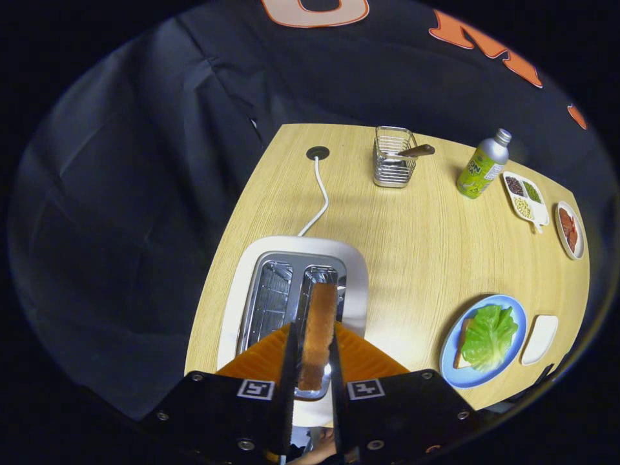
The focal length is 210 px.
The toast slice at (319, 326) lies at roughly 118 millimeters from the camera.
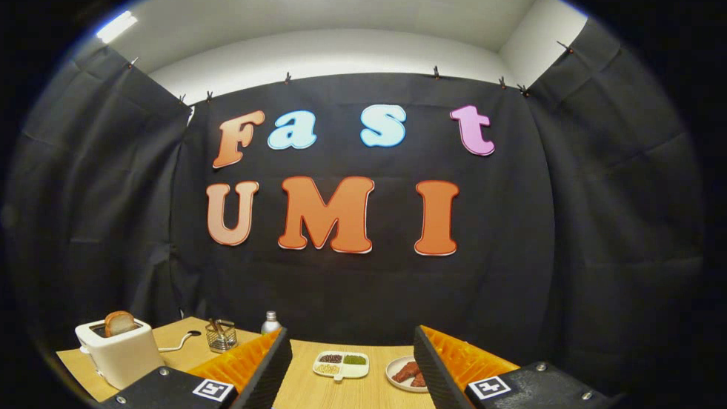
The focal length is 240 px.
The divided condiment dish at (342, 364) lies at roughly 535 millimeters from the camera.
